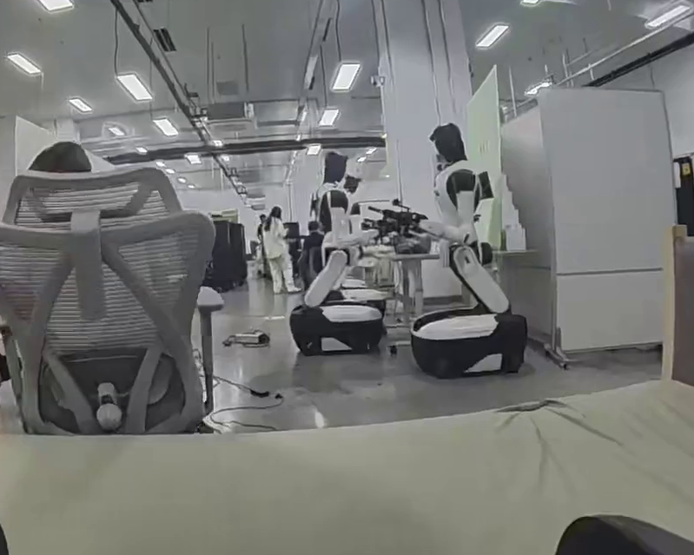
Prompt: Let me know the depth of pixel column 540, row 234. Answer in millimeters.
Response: It's 3188 millimeters away.

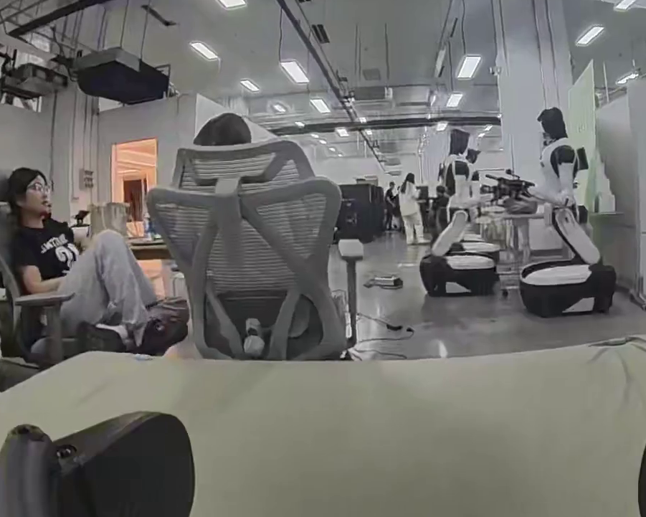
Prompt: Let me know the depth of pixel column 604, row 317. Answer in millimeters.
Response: It's 2325 millimeters away.

